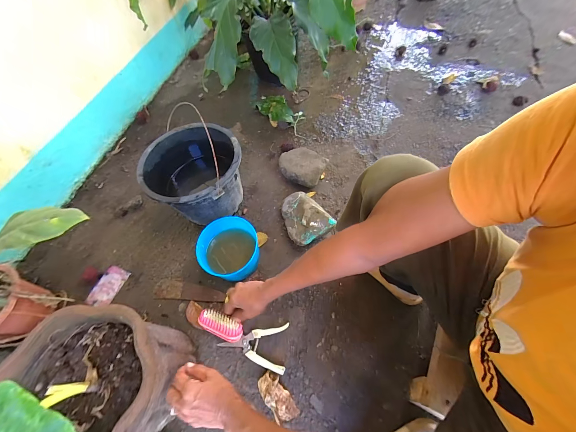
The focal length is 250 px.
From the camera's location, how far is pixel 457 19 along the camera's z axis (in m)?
1.32

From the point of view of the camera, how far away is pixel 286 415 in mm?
559

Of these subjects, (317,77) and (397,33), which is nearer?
(317,77)

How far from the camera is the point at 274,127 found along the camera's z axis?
3.343 feet

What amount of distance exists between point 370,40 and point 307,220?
1148 mm

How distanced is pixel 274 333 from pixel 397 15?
168.2 cm

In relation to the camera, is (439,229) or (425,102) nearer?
(439,229)

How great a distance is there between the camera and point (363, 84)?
1.10 metres

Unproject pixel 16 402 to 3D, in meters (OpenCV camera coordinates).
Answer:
(-0.207, 0.142, 0.189)

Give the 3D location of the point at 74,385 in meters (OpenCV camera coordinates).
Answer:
(-0.326, 0.258, 0.379)

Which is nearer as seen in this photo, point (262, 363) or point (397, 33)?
point (262, 363)

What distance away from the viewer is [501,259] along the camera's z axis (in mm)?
349

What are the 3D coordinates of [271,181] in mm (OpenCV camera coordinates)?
(-59, -120, 879)

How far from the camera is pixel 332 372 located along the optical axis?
23.13 inches

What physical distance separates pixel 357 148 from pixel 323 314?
60.3cm

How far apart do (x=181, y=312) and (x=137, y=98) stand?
0.93m

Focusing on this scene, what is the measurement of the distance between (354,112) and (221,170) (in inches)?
23.38

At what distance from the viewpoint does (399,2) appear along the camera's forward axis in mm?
1405

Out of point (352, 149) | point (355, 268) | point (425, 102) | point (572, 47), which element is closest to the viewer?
point (355, 268)

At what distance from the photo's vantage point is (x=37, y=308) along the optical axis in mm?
635

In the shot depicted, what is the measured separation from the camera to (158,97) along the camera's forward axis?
45.64 inches

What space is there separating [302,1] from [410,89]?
582mm

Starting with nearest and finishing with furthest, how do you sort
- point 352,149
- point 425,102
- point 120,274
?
point 120,274, point 352,149, point 425,102
